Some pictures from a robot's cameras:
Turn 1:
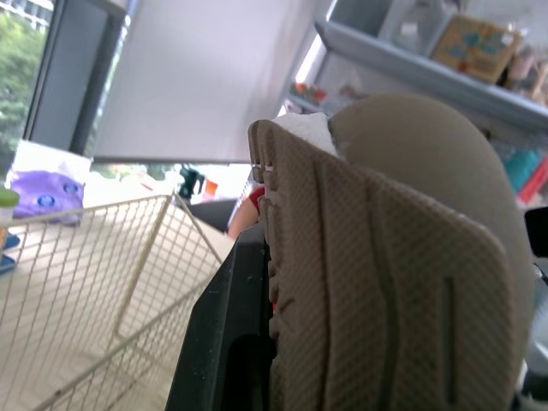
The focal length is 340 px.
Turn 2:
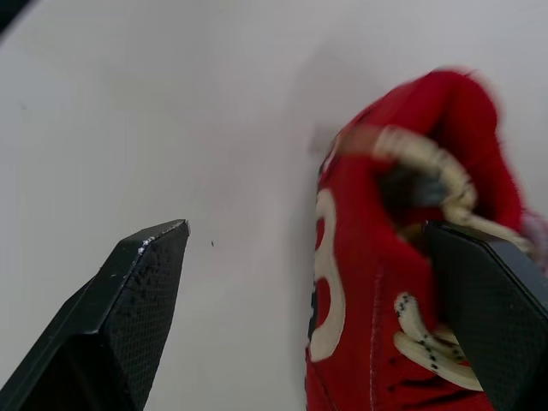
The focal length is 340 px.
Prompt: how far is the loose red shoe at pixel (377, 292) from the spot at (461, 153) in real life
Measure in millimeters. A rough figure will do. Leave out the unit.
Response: 45

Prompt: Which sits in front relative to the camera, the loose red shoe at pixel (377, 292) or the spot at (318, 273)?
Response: loose red shoe at pixel (377, 292)

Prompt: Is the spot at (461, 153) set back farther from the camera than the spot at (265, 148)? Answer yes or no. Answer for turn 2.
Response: No

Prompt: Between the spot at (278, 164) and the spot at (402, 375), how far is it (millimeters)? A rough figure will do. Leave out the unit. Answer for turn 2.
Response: 94

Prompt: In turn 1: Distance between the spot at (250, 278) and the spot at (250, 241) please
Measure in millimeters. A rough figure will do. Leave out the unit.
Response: 12

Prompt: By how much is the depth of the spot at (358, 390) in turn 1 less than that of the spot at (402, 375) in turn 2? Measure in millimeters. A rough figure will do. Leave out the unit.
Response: 39

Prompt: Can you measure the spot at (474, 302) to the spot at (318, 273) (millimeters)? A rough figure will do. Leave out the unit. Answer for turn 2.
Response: 58

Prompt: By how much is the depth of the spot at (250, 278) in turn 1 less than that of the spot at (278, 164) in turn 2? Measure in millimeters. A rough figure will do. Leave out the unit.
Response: 83

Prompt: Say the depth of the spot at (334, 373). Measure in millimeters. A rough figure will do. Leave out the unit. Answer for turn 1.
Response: 56

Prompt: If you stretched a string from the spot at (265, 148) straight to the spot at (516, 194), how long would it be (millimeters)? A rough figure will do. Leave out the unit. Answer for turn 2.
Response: 95

